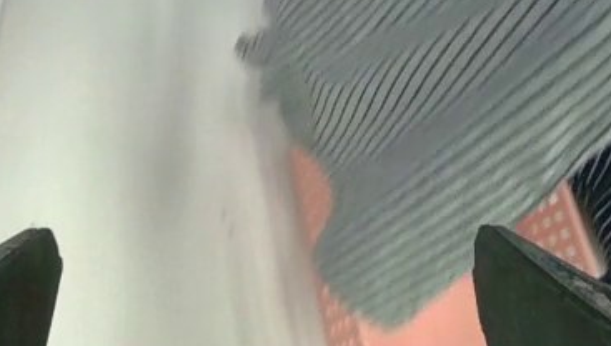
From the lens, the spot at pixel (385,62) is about 12.9 inches away.
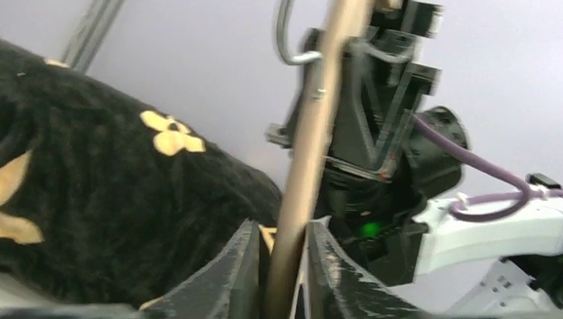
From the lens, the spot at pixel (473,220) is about 15.1 inches away.
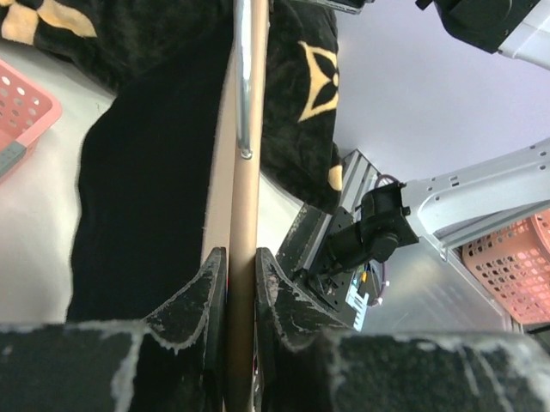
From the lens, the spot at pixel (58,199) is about 14.6 inches away.
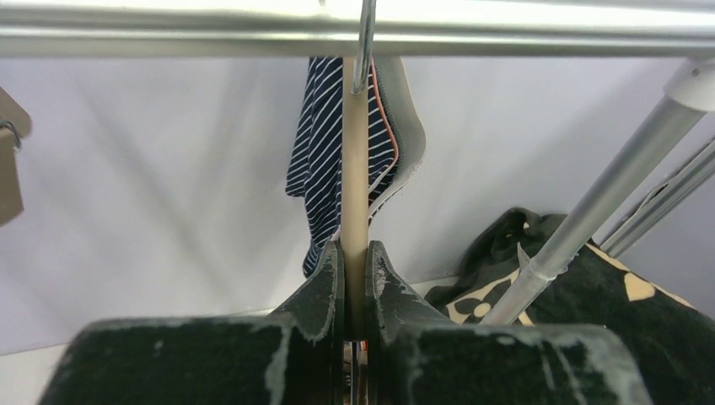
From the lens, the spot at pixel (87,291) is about 17.8 inches away.
